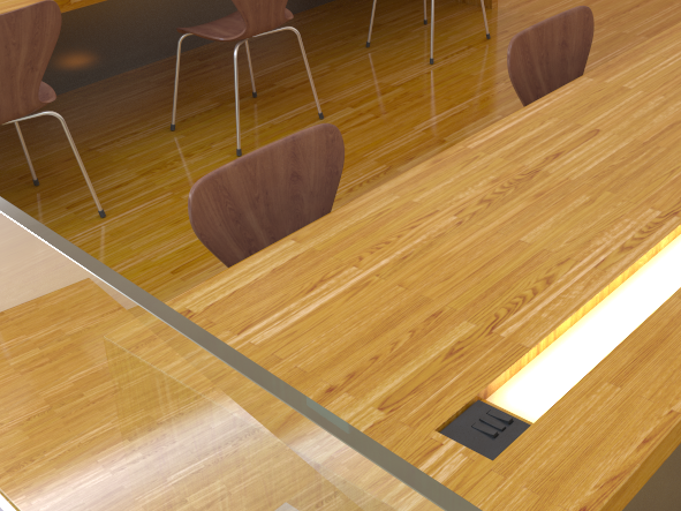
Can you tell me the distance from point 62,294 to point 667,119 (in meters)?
1.33

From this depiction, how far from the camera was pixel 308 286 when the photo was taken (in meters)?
1.65

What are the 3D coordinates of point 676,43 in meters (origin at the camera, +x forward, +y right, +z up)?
(2.58, 0.87, 0.55)

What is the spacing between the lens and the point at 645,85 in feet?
7.65

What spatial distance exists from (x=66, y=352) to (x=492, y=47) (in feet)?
10.5

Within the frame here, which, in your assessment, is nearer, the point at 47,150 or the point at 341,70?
the point at 47,150

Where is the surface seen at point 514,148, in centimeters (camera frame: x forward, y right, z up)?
(207, 36, 22)

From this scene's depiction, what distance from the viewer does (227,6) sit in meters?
4.61

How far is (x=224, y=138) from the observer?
3676 millimetres

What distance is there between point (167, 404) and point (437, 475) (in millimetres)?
370

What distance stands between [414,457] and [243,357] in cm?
26

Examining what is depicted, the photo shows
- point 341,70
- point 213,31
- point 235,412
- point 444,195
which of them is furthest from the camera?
point 341,70

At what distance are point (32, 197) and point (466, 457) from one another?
239cm

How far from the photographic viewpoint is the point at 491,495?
1.23 meters

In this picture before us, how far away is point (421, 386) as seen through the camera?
4.63 feet

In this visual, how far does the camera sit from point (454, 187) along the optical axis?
193cm

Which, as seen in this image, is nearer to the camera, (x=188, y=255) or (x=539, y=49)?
(x=539, y=49)

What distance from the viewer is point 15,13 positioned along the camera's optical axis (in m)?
2.75

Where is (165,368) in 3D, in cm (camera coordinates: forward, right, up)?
(133, -22, -14)

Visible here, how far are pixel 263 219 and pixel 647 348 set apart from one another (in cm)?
78

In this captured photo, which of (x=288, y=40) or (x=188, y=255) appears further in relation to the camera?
(x=288, y=40)

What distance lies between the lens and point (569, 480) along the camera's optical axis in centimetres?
124

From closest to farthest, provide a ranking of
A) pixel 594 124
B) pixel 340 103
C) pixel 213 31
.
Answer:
pixel 594 124
pixel 213 31
pixel 340 103
